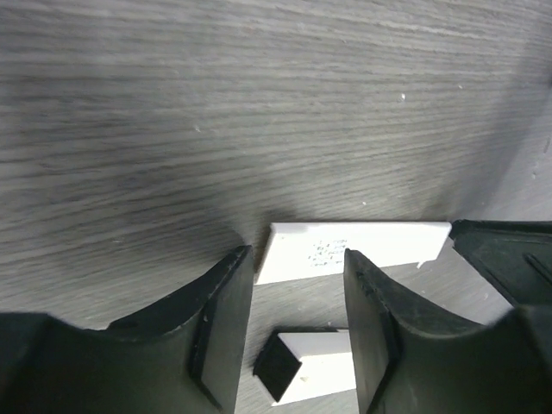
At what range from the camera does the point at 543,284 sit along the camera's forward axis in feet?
0.617

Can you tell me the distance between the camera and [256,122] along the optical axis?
0.128 meters

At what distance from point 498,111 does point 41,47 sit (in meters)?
0.230

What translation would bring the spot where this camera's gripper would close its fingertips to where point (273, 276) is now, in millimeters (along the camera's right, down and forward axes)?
(-8, 11, 10)

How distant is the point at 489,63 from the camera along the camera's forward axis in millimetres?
189

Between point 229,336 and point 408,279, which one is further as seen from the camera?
point 408,279

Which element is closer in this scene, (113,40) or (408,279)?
(113,40)

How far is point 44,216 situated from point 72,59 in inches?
1.67

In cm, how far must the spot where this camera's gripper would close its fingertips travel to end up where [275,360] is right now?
6.5

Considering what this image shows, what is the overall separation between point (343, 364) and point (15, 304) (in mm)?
153

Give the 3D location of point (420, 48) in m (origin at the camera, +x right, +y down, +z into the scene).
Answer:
(0.062, -0.068, 0.155)

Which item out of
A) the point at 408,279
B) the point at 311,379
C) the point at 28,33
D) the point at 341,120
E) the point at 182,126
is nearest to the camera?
the point at 28,33

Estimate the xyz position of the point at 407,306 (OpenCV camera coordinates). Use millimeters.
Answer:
(30, 23, 82)

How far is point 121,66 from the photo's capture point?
9.8 centimetres

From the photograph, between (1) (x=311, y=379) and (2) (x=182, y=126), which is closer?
(2) (x=182, y=126)

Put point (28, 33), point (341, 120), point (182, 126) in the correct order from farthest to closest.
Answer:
point (341, 120)
point (182, 126)
point (28, 33)

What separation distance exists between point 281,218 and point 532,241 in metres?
0.139

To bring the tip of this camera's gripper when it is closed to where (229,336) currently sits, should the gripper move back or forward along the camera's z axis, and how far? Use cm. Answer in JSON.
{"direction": "back", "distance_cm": 5.0}

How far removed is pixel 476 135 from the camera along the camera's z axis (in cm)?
21.5

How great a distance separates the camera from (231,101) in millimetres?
119

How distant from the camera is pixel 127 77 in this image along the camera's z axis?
10.0 centimetres

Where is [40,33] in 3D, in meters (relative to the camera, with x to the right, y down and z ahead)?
(-0.052, -0.039, 0.086)

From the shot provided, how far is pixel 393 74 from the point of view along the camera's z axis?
153mm

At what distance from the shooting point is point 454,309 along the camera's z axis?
0.337m

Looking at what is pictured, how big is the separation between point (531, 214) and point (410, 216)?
21.5 cm

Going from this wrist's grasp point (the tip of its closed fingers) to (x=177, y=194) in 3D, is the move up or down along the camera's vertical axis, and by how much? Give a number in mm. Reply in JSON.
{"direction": "up", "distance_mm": 23}

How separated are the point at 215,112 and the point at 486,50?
15.1 centimetres
